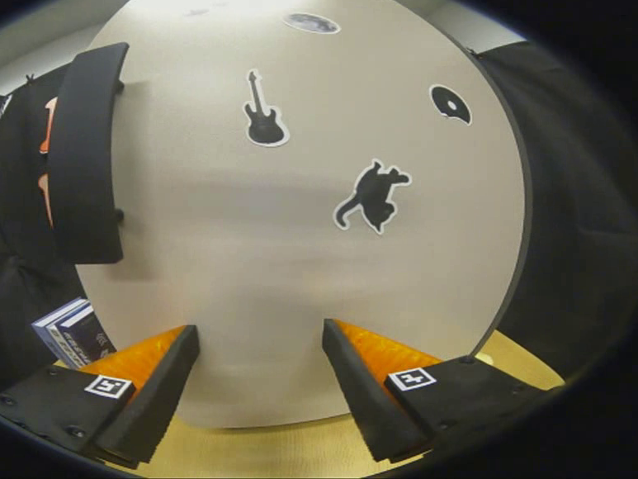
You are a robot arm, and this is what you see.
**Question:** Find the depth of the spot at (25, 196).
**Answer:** 53.0 cm.

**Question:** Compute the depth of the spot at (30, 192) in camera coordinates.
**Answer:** 54.0 cm.

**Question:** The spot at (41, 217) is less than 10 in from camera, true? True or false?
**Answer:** False.

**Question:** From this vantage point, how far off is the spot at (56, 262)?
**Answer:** 62.2 cm.

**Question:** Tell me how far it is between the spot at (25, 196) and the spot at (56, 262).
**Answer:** 32.5 cm.

